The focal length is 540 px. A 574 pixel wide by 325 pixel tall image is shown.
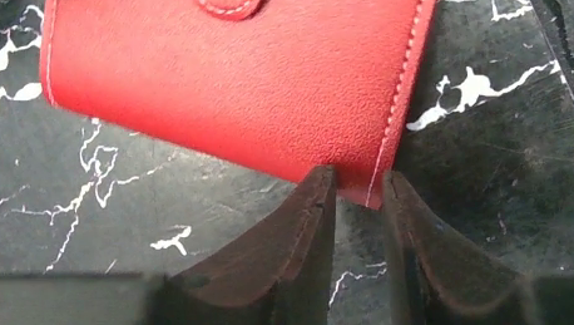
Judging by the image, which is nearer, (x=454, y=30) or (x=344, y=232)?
(x=454, y=30)

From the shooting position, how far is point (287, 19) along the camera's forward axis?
0.462 feet

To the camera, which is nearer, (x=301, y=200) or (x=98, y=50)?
(x=301, y=200)

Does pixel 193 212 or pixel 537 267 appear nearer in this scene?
pixel 537 267

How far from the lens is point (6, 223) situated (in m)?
0.208

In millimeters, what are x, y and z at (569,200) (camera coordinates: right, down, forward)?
(79, 11, 144)

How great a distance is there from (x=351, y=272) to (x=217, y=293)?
0.107 meters

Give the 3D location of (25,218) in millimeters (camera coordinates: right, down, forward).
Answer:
(-90, 19, 205)

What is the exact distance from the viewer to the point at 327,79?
14.2 cm

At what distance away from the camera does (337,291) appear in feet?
0.569

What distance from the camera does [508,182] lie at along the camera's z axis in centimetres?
14.8

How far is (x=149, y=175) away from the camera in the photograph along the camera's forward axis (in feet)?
0.606

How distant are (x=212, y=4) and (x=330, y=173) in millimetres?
54

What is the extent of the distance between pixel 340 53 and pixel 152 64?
52 mm

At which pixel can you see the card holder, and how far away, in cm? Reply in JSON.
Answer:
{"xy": [258, 59], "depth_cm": 14.6}

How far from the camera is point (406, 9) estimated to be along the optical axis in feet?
0.436

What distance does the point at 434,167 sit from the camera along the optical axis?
0.154 m

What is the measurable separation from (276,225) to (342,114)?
50mm
